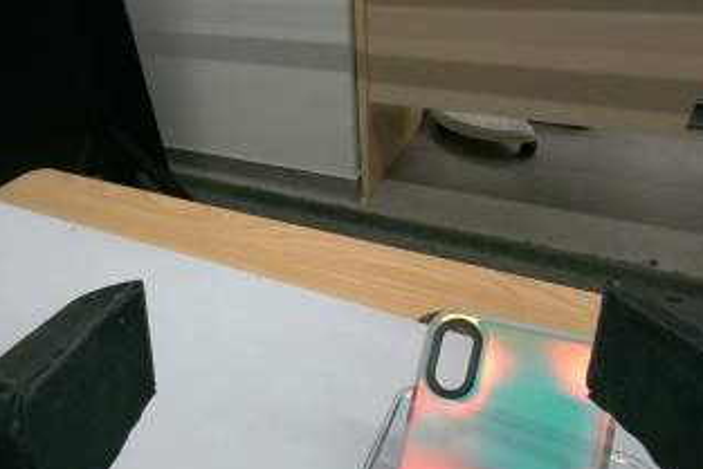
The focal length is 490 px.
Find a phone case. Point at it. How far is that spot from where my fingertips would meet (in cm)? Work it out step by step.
Where the fingertips would meet: at (365, 296), depth ~ 11.2 cm
Phone case: at (508, 440), depth ~ 18.1 cm
Ahead = object depth - fingertip depth = 18.1 - 11.2 = 6.9 cm
Right of the fingertips ~ 5.9 cm
Down from the fingertips ~ 5.8 cm
Distance = sqrt(ahead**2 + right**2 + down**2) = sqrt(6.9**2 + 5.9**2 + 5.8**2) = 10.8 cm
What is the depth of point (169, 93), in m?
1.639
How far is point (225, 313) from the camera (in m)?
0.357
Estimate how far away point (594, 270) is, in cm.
126.3
